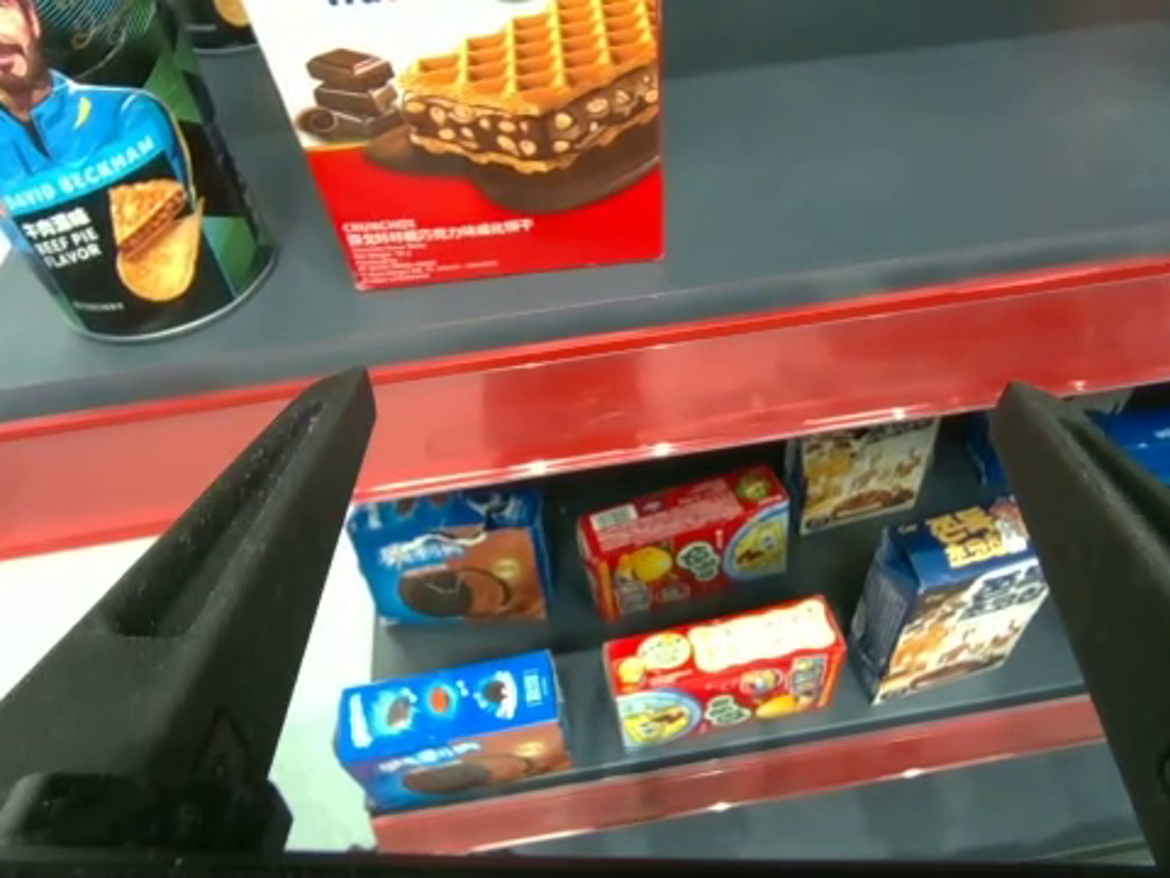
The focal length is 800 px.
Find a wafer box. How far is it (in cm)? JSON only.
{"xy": [476, 106], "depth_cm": 20.0}
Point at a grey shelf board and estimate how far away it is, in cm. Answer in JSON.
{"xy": [898, 157], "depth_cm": 27.5}
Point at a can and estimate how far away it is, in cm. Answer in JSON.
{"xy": [52, 93], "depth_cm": 18.4}
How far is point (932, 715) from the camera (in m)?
0.55
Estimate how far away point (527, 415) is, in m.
0.23
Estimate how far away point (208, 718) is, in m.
0.08
